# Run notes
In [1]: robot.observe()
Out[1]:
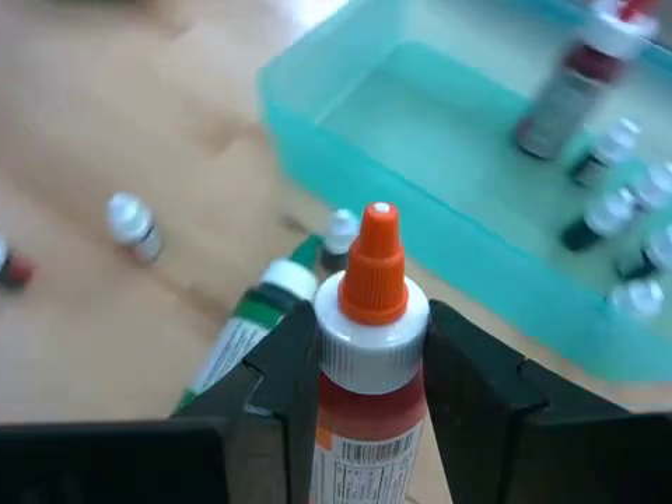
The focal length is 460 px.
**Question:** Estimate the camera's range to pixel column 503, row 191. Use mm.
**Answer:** 292

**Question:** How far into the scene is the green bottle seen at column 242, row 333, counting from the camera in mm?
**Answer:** 202

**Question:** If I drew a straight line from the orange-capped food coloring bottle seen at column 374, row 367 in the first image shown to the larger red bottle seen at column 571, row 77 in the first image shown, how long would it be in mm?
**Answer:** 233

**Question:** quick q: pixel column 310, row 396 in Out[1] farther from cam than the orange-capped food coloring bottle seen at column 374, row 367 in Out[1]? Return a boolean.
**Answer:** False

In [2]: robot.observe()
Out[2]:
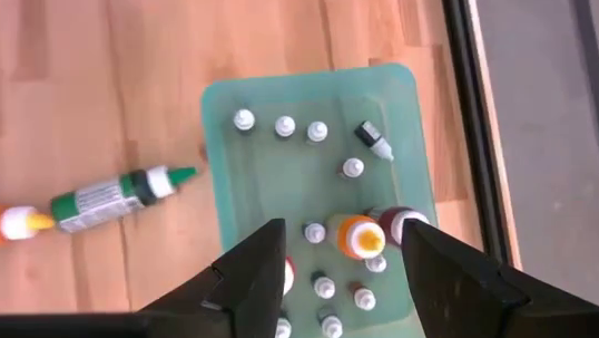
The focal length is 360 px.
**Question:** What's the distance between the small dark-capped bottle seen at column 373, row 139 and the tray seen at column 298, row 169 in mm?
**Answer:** 80

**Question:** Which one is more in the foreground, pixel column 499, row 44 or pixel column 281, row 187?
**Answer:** pixel column 281, row 187

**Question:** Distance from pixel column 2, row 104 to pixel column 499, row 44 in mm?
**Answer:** 1521

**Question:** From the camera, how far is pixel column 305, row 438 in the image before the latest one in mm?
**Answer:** 70

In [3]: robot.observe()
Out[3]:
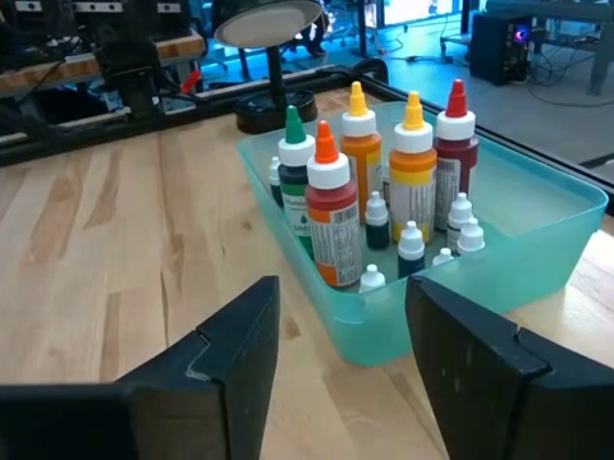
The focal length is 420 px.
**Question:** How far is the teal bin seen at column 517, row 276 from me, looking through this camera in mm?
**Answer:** 247

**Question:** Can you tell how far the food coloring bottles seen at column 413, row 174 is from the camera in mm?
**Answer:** 301

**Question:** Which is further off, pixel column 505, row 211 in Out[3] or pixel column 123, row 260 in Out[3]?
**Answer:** pixel column 123, row 260 in Out[3]

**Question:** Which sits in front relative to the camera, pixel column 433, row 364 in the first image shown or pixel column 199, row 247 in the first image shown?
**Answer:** pixel column 433, row 364 in the first image shown

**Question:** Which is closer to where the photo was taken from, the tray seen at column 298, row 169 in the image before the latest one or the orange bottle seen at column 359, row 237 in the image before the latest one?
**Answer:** orange bottle

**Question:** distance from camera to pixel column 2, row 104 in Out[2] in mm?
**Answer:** 344

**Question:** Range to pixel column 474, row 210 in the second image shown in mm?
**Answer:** 381

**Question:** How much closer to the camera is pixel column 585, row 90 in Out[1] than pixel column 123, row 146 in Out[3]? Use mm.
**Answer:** 401

